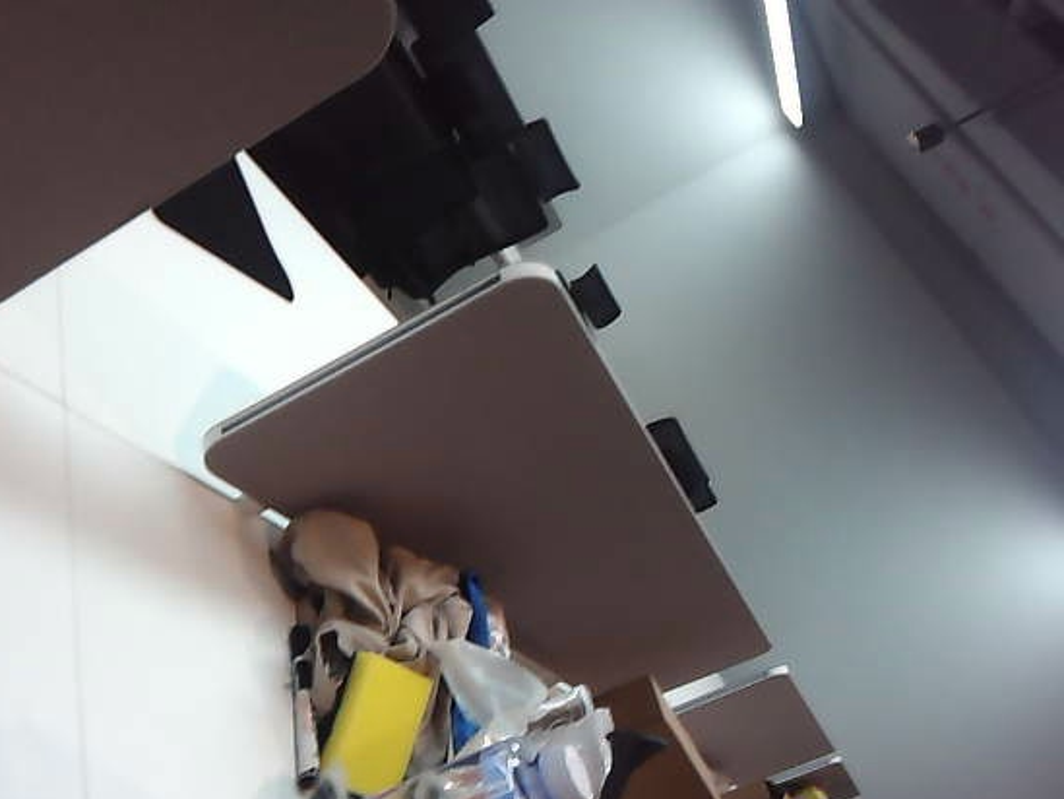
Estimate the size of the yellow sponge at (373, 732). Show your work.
Physical size ≈ 9.9 cm
Endpoints: (355, 789), (396, 664)
Size in pixels = √((396 - 355)² + (789 - 664)²) = 132 px
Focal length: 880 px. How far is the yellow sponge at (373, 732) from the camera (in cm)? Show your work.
Depth = focal length · physical size / size in pixels = 880 · 9.9 / 132 = 66.0 cm
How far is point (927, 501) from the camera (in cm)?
467.7
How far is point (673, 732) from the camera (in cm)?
126.0
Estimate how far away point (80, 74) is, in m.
0.43
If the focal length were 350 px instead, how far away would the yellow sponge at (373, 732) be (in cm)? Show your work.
Depth = focal length · physical size / size in pixels = 350 · 9.9 / 132 = 26.2 cm
